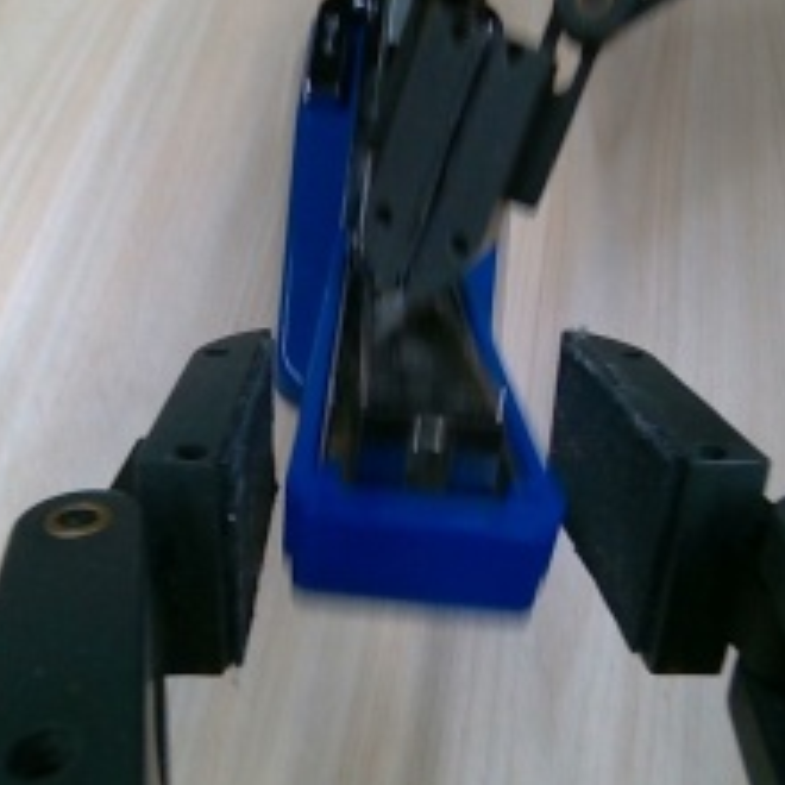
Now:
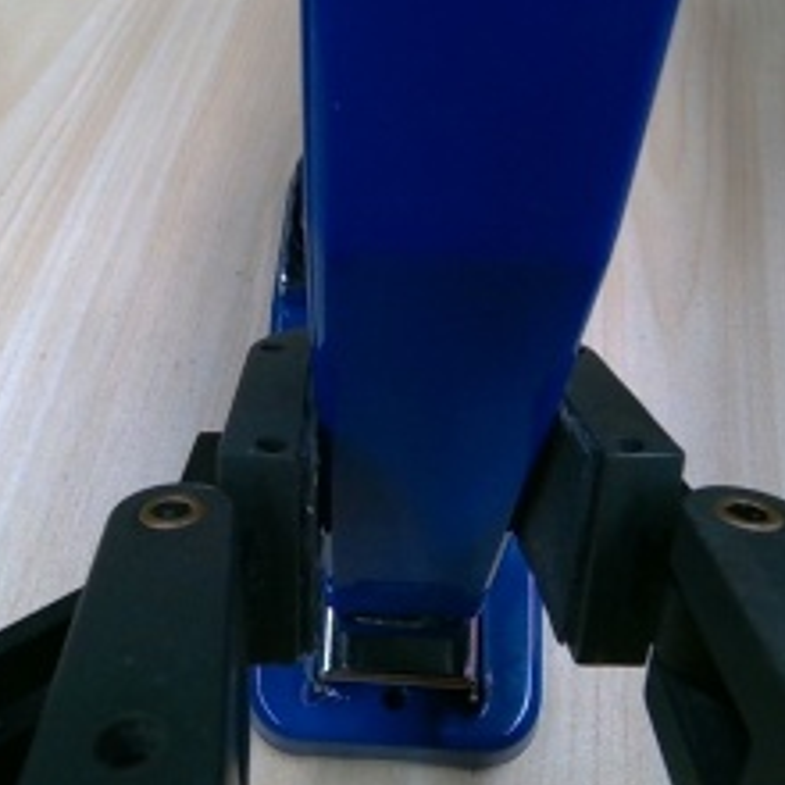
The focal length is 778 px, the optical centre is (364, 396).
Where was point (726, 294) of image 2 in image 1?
[649, 126]
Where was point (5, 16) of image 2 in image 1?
out of view
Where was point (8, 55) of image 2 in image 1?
out of view
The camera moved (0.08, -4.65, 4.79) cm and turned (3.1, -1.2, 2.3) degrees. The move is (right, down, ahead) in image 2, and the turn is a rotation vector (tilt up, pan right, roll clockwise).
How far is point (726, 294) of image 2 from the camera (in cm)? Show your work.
In image 1: (649, 126)
Lens distortion: small
Corrected for the turn = (649, 126) rotated by (-3.1, 1.2, -2.3) degrees = (652, 159)
Disparity in y = 159 - 294 = -135 px
Pixels from centre = 159 - 396 = -237 px
Depth = (focal length * move down - pixels from centre * move ahead) / disparity = (778 * (-4.65) - (-237) * 4.79) / (-135) = (-3617.7 - (-1135.23)) / (-135) = -2482.47 / (-135) = 18.4 cm
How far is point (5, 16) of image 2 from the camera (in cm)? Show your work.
In image 1: out of view, so can't triangulate
Depth: about 23.0 cm
